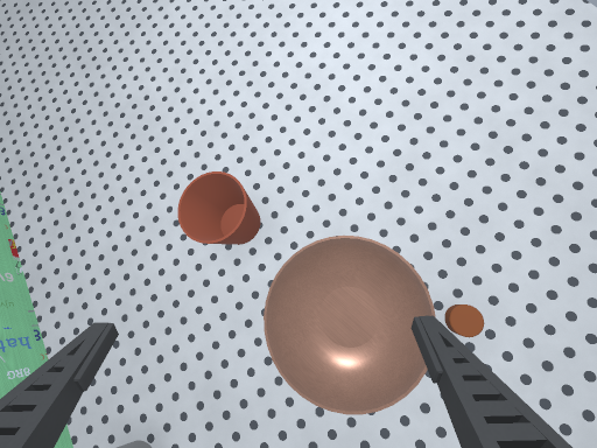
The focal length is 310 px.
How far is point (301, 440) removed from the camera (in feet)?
1.22

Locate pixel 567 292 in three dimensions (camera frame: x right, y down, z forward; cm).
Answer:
(30.1, 7.6, 34.8)

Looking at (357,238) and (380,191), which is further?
(380,191)

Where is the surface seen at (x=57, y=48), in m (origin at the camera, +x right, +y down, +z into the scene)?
(-0.497, -0.362, 0.640)

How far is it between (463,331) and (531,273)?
11.0 cm

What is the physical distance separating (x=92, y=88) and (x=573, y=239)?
2.608 feet

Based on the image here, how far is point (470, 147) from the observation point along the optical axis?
1.340ft

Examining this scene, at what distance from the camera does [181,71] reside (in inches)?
21.68

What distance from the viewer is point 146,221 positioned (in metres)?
0.49

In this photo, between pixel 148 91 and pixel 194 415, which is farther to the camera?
pixel 148 91

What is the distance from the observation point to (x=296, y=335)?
38.2 centimetres

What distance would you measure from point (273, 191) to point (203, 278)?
16.1 centimetres

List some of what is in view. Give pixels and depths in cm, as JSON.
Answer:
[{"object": "bowl", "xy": [346, 324], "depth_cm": 38.7}, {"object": "cylinder", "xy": [464, 320], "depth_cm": 34.0}, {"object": "cup", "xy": [218, 210], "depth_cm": 44.9}]

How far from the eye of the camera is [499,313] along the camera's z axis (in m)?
0.36

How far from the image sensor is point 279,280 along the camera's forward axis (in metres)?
0.36

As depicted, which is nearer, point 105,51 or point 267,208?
point 267,208

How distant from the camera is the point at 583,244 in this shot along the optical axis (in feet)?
1.16

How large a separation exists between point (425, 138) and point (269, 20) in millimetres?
339
